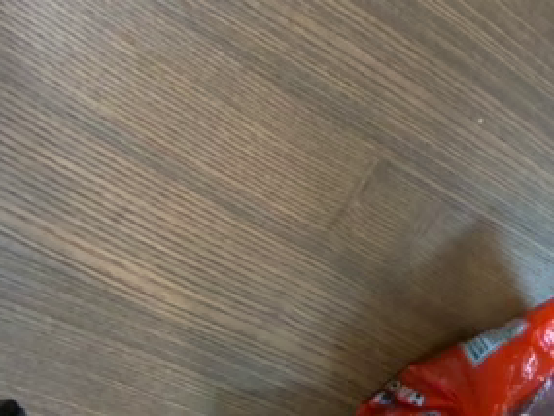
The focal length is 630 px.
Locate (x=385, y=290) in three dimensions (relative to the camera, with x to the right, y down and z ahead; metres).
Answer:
(0.049, 0.037, 0.278)

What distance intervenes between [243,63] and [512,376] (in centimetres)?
16.8

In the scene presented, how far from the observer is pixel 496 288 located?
0.290m

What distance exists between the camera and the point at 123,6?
0.229 metres

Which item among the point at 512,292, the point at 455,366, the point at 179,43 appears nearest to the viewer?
the point at 179,43

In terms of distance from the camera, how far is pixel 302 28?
0.794 ft

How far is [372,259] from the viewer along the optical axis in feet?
0.896

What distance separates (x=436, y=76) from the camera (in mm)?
257

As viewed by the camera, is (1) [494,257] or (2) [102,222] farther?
(1) [494,257]

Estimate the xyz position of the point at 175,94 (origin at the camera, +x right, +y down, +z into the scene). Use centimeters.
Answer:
(-3.7, -4.2, 24.0)

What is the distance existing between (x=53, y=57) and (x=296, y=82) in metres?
0.087

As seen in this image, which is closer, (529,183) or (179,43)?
(179,43)

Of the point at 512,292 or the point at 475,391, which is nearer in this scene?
the point at 475,391

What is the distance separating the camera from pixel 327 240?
26.7 cm

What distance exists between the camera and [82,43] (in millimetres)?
230

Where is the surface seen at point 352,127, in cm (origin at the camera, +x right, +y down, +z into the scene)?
(3.2, -3.3, 25.6)

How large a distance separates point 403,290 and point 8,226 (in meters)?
0.161

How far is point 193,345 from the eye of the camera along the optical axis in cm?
26.7

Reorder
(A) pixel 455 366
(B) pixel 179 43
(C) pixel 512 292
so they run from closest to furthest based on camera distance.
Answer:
1. (B) pixel 179 43
2. (A) pixel 455 366
3. (C) pixel 512 292

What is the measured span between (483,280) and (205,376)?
0.435 feet

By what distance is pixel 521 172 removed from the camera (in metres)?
0.276

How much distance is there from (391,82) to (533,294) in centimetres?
12.8

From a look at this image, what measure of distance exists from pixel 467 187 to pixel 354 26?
0.284ft
